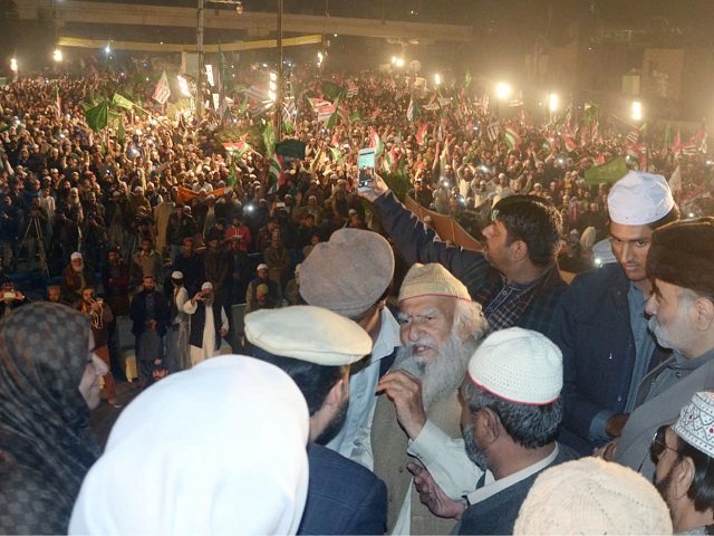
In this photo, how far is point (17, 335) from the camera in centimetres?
213

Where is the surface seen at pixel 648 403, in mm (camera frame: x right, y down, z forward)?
(925, 430, 2529)

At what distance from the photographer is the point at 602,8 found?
4328cm

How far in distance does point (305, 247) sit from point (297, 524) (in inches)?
367

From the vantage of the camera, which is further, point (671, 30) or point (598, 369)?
point (671, 30)

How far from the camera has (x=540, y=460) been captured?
7.29ft

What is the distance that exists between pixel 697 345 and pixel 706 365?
5.3 inches

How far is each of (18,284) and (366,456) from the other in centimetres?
971

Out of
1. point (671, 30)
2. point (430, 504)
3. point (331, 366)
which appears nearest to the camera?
point (331, 366)

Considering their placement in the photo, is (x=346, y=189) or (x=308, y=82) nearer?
(x=346, y=189)

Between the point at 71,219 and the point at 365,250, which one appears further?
the point at 71,219

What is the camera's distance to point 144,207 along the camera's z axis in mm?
12578

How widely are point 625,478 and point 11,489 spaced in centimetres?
139

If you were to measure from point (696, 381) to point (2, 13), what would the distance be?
53.1 meters

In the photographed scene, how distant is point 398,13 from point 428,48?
5.92m

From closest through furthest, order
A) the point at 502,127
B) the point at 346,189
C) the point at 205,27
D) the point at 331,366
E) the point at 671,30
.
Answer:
the point at 331,366 < the point at 346,189 < the point at 502,127 < the point at 671,30 < the point at 205,27

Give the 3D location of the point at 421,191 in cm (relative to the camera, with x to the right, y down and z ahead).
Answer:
(119, -142, 1479)

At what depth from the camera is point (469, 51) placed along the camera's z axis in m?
57.8

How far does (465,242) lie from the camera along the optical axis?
31.2 feet

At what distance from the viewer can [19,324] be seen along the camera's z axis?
2.14 metres

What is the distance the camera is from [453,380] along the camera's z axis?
2.89m

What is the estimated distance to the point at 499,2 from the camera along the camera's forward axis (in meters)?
54.4

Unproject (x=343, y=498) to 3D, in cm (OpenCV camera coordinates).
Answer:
(-4, 59, 204)
